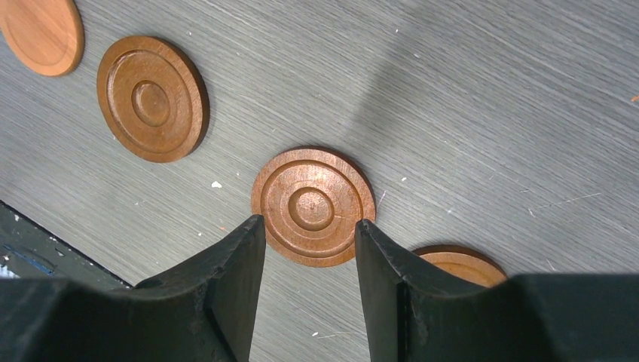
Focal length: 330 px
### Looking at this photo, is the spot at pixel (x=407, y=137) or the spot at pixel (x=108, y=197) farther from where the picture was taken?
The spot at pixel (x=108, y=197) is the more distant one.

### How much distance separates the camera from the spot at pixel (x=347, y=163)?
The depth is 25 centimeters.

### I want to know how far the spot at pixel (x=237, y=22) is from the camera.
About 25 centimeters from the camera.

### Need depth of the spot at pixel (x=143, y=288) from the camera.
7 centimeters from the camera.

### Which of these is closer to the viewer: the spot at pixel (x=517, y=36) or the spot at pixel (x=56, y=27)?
Going with the spot at pixel (x=517, y=36).

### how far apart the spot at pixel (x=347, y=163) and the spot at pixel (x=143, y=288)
20 centimeters

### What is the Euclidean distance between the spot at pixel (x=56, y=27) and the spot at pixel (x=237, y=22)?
roughly 18 centimeters

